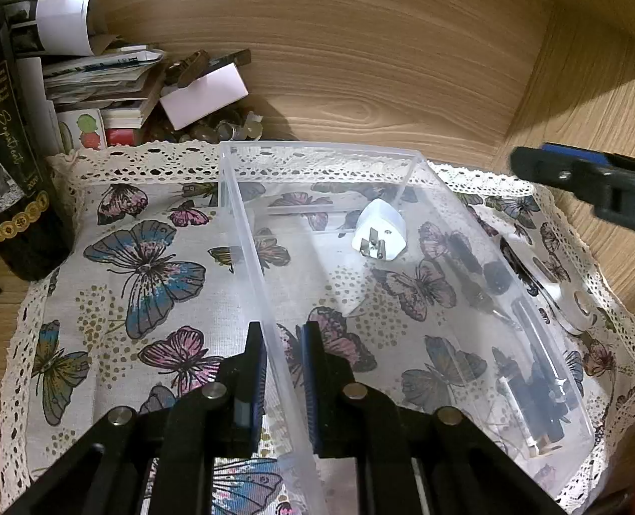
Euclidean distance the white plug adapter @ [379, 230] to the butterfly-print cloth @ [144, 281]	17.3 cm.
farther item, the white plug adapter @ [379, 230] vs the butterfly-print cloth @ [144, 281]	The white plug adapter.
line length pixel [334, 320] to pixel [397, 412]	13.1 cm.
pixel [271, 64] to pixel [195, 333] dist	27.7 cm.
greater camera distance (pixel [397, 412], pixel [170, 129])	Pixel [170, 129].
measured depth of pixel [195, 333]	17.1 cm.
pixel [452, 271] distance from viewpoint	26.0 cm.
